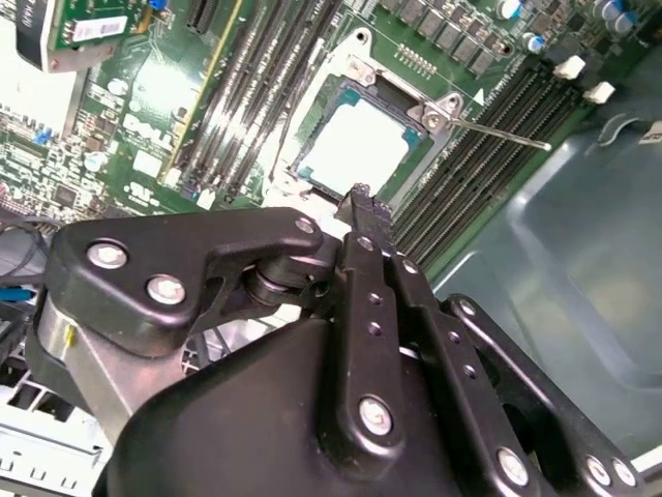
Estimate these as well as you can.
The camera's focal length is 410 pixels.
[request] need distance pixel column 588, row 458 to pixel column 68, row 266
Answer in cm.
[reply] ~10.3 cm
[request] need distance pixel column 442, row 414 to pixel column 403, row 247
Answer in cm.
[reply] ~17.9 cm
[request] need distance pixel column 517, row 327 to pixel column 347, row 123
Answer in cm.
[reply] ~12.8 cm
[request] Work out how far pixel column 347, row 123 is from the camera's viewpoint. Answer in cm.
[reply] ~20.5 cm
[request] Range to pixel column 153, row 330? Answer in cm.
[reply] ~6.5 cm
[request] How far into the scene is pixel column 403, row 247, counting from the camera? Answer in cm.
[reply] ~25.2 cm
